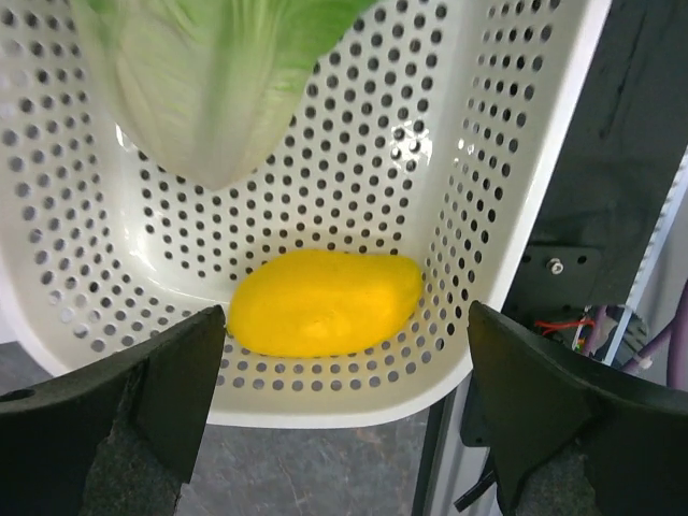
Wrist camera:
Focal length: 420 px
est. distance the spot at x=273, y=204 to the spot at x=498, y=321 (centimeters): 18
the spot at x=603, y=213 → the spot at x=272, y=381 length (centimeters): 24
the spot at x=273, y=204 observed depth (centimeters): 27
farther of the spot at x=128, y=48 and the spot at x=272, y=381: spot at x=272, y=381
